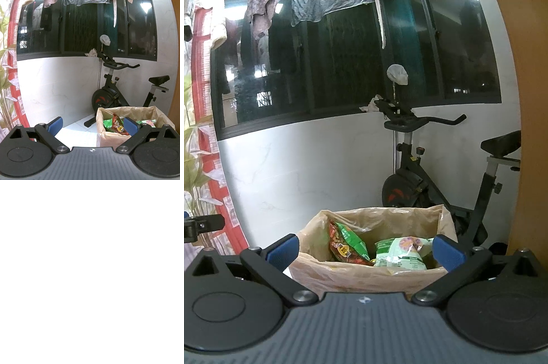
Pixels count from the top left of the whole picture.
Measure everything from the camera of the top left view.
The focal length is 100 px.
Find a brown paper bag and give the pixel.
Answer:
[109, 139]

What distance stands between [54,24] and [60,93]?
949 millimetres

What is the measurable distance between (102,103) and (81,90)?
35.6cm

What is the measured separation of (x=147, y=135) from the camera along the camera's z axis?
0.07 metres

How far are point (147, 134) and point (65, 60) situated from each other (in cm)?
130.8

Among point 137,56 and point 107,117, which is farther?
point 137,56

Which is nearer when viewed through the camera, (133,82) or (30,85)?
(30,85)

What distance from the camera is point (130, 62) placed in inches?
52.65

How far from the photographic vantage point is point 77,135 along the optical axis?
607mm

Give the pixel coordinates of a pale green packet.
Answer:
(148, 122)

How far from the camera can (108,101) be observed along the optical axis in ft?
4.45

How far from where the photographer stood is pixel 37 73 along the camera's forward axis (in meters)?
1.02

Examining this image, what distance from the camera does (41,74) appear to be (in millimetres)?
1064

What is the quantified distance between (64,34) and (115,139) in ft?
4.69

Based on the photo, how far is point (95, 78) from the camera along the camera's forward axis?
1679 mm

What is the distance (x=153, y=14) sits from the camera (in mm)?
941

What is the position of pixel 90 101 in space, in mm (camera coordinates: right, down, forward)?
(-2, 181, 1672)

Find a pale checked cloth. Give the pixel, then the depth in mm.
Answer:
[80, 137], 596 mm

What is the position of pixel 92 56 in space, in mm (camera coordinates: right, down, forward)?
(31, -526, 1572)

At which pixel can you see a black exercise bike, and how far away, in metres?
(116, 89), 1.285 metres

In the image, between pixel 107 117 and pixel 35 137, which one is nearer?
pixel 35 137
